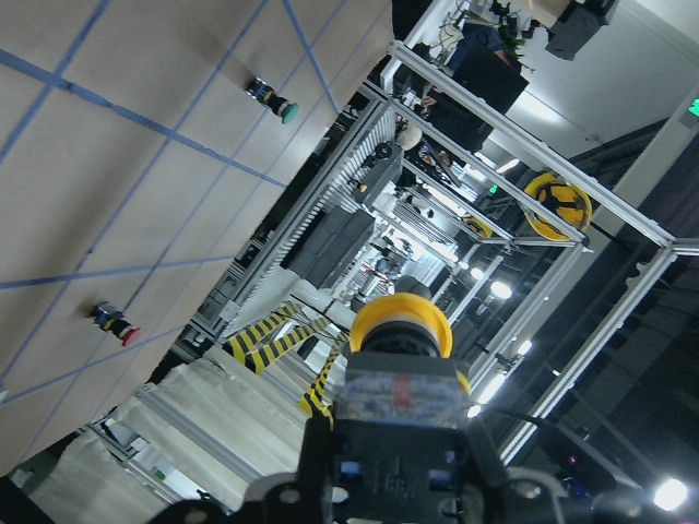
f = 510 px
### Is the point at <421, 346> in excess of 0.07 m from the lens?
Yes.

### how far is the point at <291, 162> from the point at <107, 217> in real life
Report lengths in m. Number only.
0.665

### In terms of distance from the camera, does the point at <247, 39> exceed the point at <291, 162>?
No.

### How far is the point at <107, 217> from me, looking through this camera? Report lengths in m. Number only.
0.679

